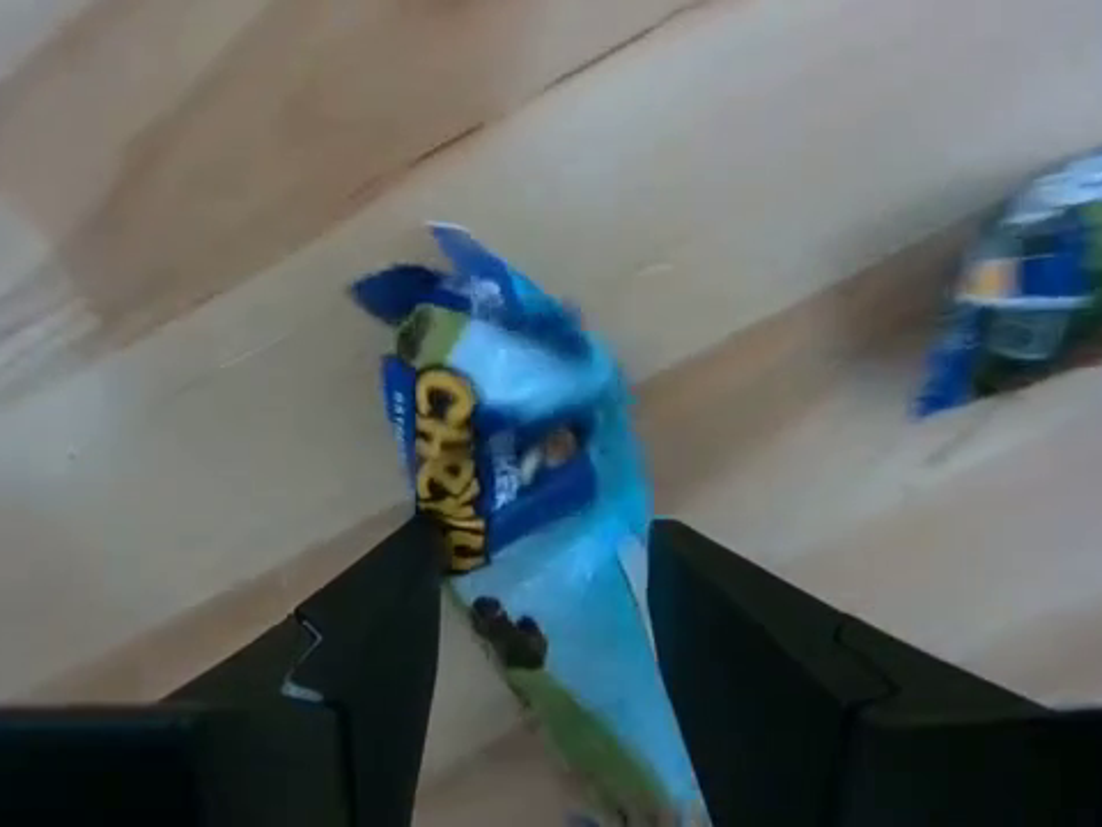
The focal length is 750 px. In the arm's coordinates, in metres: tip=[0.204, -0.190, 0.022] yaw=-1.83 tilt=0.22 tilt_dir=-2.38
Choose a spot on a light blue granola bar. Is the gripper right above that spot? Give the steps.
Light blue granola bar: pixel (517, 460)
Going straight down, the gripper lands at: (540, 539)
Gap right in the image ≈ -0.005 m
Gap up in the image ≈ 0.014 m
Image right, in the arm's axes = (cos(yaw), sin(yaw)) = (cos(-1.83), sin(-1.83)) = (-0.256, -0.967)
Image up, in the arm's axes = (-sin(yaw), cos(yaw)) = (0.967, -0.256)
Move = gap right × image right + gap up × image up = -0.005 × (-0.256, -0.967) + 0.014 × (0.967, -0.256) = (0.015, 0.001) m
Target = tip + move = (0.204, -0.190) + (0.015, 0.001) = (0.219, -0.189) m
Distance to move = √(0.015² + 0.001²) = 0.015 m
Lined up (within 0.02 m)? 0.015 < 0.02, so yes
